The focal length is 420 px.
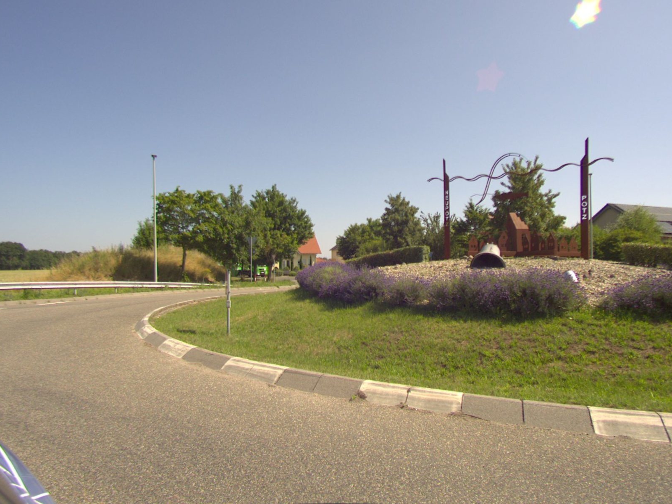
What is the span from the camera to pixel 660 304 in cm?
651

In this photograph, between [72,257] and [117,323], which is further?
[72,257]

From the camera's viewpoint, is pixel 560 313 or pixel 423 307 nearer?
pixel 560 313

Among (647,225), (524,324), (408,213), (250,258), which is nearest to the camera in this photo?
(524,324)

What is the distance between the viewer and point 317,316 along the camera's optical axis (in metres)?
9.00

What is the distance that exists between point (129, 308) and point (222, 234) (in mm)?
19118

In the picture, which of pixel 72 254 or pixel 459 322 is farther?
pixel 72 254

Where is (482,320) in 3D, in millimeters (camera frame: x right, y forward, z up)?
(2495, 7116, -1133)

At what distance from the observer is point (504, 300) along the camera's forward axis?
709 centimetres

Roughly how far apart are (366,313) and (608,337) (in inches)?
164

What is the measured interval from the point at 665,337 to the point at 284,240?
3538 centimetres

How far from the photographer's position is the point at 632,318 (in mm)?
6604

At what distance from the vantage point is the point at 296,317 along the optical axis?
912cm

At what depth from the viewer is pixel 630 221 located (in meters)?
37.5

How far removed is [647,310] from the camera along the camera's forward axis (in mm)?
6596

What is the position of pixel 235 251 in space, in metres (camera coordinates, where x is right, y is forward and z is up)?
(-8.29, 34.71, 0.03)

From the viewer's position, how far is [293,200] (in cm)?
4507

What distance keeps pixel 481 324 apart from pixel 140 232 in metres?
50.4

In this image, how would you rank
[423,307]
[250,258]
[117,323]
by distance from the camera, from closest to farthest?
[423,307]
[117,323]
[250,258]

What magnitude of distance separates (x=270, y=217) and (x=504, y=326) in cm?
3961

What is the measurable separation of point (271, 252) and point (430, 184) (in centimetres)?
2702

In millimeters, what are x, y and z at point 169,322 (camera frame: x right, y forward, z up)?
(-4020, 10119, -1645)

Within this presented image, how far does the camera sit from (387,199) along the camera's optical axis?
56.5 metres
